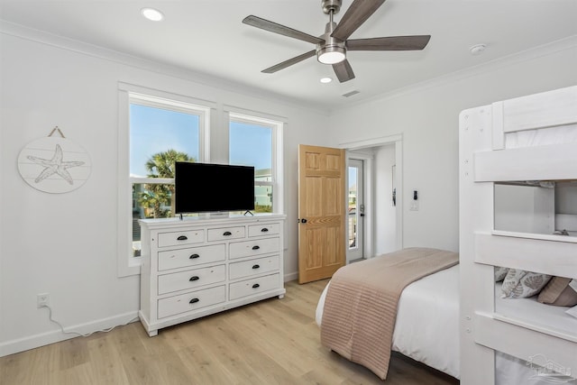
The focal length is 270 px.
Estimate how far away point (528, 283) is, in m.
1.568
